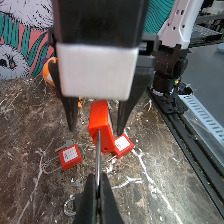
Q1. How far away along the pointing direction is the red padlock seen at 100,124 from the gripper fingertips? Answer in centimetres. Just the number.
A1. 3.8

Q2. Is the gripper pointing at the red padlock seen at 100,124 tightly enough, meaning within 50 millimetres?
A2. Yes

